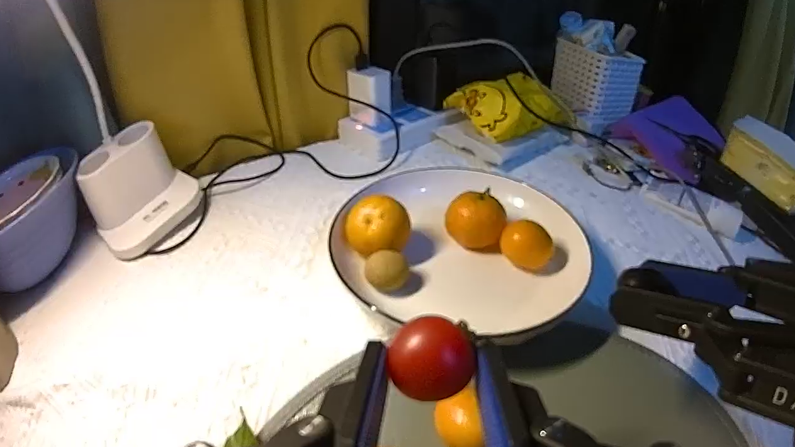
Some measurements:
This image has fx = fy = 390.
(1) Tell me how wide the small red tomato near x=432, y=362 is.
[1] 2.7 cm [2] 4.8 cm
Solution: [1]
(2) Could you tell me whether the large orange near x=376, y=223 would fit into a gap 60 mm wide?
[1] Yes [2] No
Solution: [1]
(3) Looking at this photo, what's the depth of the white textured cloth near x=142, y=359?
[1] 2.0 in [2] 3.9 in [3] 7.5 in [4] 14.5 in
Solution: [3]
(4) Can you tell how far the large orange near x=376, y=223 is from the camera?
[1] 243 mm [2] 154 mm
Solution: [1]
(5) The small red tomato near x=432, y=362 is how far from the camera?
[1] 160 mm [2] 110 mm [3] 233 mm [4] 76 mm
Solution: [2]
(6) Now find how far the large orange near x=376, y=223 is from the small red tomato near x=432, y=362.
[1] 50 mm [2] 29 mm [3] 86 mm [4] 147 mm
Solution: [4]
